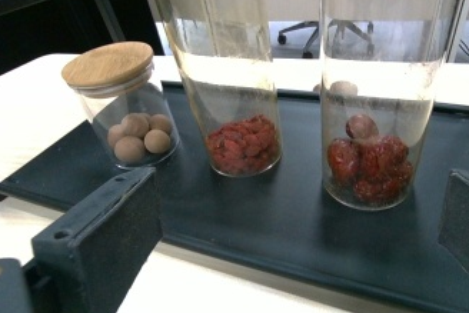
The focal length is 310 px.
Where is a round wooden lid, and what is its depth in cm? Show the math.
Location: (110, 63)
Opposite edges: (64, 76), (152, 54)
Apparent size = √((152 - 64)² + (76 - 54)²) = 91 px
Actual size ≈ 6.5 cm
Distance = focal length × actual size / apparent size = 310 × 6.5 / 91 = 22.1 cm
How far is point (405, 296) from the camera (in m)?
0.16
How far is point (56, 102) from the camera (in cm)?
41.4
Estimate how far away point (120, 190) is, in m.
0.08
